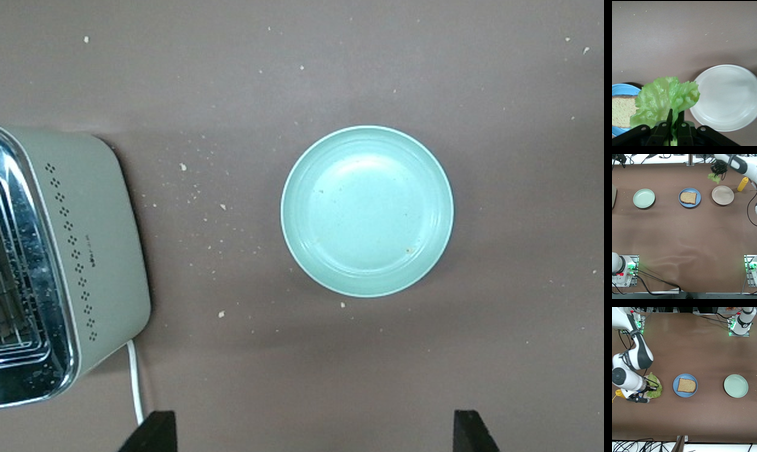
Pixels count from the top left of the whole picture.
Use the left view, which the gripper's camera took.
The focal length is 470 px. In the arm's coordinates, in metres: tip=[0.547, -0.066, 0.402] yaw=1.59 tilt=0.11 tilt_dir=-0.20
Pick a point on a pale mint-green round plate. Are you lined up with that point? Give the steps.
Pale mint-green round plate: at (367, 211)
Where the gripper would land: (345, 230)
Error right in the picture ≈ 0.026 m
Error up in the picture ≈ 0.023 m
Picture right, in the arm's axes = (cos(yaw), sin(yaw)) = (cos(1.59), sin(1.59)) = (-0.019, 1.000)
Picture up, in the arm's axes = (-sin(yaw), cos(yaw)) = (-1.000, -0.019)
Move = error right * picture right + error up * picture up = 0.026 * (-0.019, 1.000) + 0.023 * (-1.000, -0.019) = (-0.023, 0.026) m
New position = tip + move = (0.547, -0.066) + (-0.023, 0.026) = (0.524, -0.040) m
Distance to move = sqrt((-0.023)^2 + 0.026^2) = 0.035 m
Lined up (within 0.02 m)? 0.035 >= 0.02, so no
